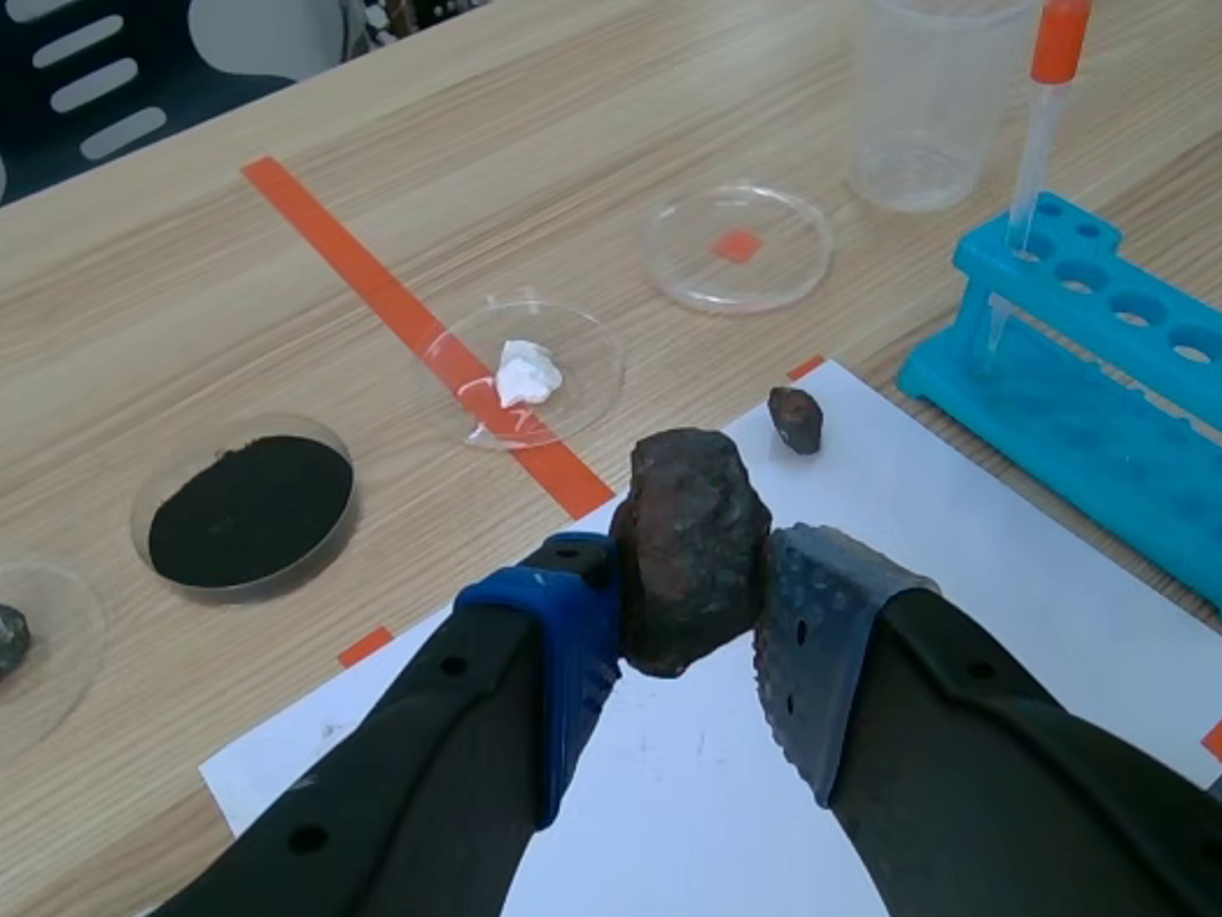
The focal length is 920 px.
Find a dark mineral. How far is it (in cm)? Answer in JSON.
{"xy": [689, 528], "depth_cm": 12.7}
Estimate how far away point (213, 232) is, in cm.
47.1
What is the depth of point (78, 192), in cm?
50.1
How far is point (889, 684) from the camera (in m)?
0.11
